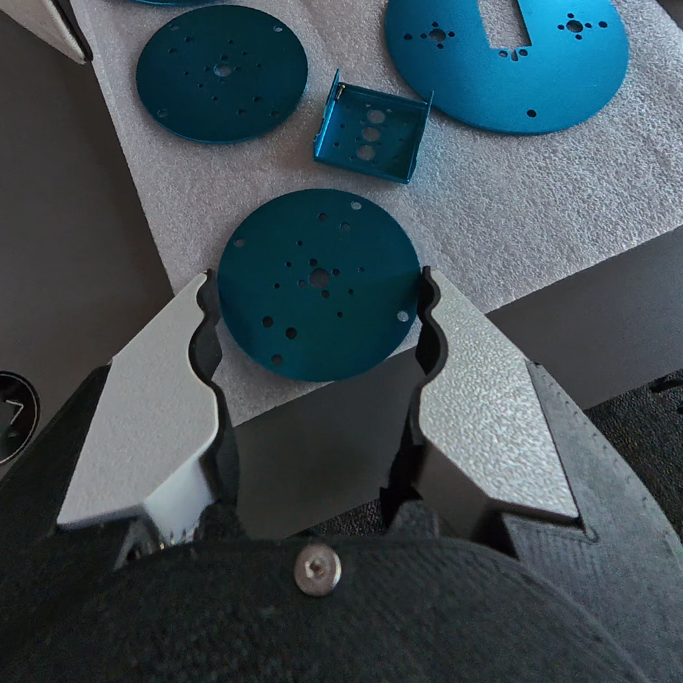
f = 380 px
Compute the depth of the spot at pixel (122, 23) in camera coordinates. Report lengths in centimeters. 16.8 cm
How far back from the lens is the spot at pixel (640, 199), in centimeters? 16.8 cm
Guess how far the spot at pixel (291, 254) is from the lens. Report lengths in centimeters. 14.9 cm
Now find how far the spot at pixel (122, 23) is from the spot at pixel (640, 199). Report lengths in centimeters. 25.7 cm
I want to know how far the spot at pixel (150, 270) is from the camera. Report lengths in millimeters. 152 mm
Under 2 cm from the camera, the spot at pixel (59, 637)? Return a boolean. false
